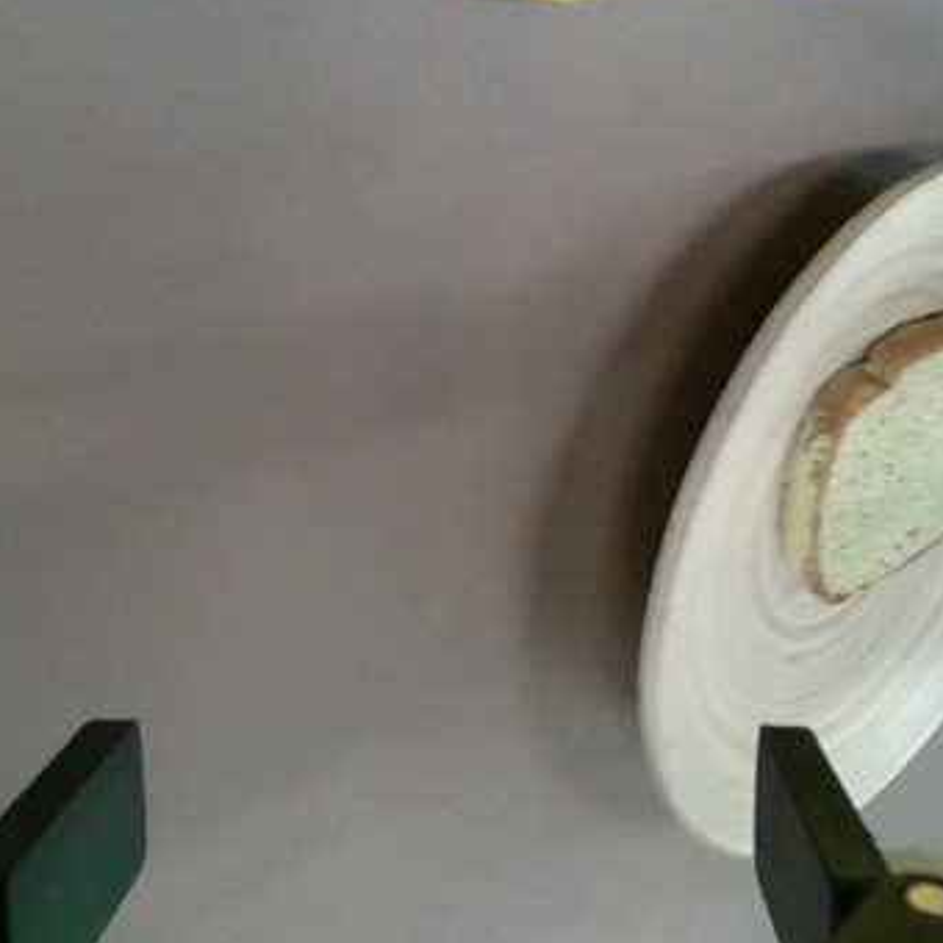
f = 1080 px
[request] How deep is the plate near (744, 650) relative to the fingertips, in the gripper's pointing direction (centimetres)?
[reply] 25.5 cm along the approach axis.
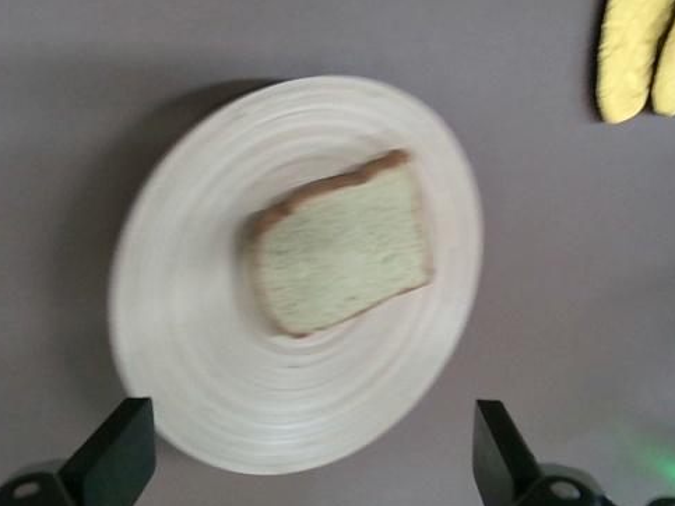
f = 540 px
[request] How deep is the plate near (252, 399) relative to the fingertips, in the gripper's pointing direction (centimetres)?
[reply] 24.2 cm along the approach axis.
